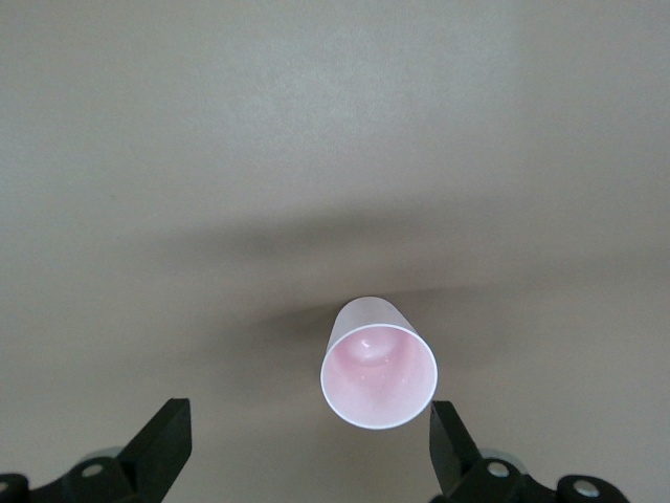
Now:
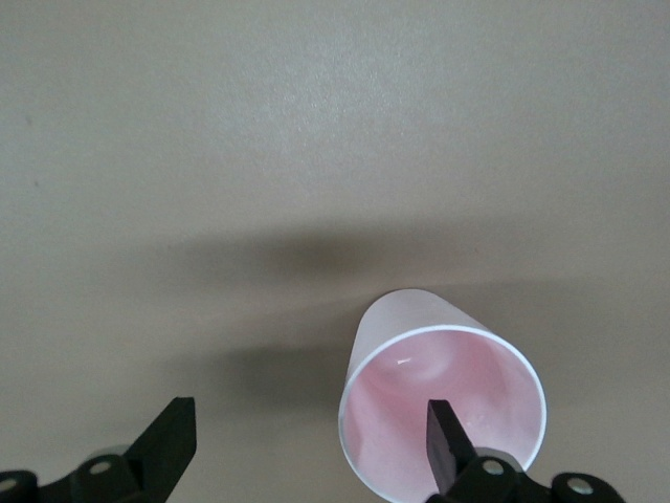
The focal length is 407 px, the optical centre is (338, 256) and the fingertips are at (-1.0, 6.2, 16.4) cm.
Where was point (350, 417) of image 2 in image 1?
[328, 378]
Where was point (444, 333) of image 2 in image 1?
[390, 329]
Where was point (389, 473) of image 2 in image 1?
[354, 410]
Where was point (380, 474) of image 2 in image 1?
[349, 410]
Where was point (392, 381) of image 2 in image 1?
[358, 358]
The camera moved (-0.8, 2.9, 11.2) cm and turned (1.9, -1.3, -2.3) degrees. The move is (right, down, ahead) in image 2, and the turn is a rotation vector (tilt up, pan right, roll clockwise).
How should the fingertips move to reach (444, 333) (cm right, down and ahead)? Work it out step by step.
Match in image 1: (390, 329)
Lens distortion: small
Corrected for the turn = (390, 329) rotated by (-1.9, 1.3, 2.3) degrees = (397, 346)
Shift in x = 397 − 444 = -47 px
Pixels from centre = 397 − 338 = 59 px
Depth = (focal length × move right − pixels from centre × move ahead) ÷ shift = (407 × (-0.8) − 59 × 11.2) ÷ (-47) = (-325.6 − 660.8) ÷ (-47) = -986.4 ÷ (-47) = 21.0 cm
Right of the camera = (x − centre x) × depth ÷ focal length = (444 − 338) × 21.0 ÷ 407 = 5.5 cm
Down from the camera = (y − centre y) × depth ÷ focal length = (333 − 256) × 21.0 ÷ 407 = 4.0 cm
Offset = (right, down, depth) − fingertips = (5.5, 4.0, 21.0) − (-1.0, 6.2, 16.4) = (6.5, -2.2, 4.6) cm
Between the fingers? no
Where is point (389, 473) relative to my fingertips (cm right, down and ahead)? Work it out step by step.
Match in image 1: (354, 410)
Lens distortion: too large to triangulate
Depth by eye ≈ 16.1 cm
Right of the camera = (x − centre x) × depth ÷ focal length = (389 − 338) × 16.1 ÷ 407 = 2.0 cm
Down from the camera = (y − centre y) × depth ÷ focal length = (473 − 256) × 16.1 ÷ 407 = 8.6 cm
Offset = (right, down, depth) − fingertips = (2.0, 8.6, 16.1) − (-1.0, 6.2, 16.4) = (3.0, 2.4, -0.3) cm
Between the fingers? no
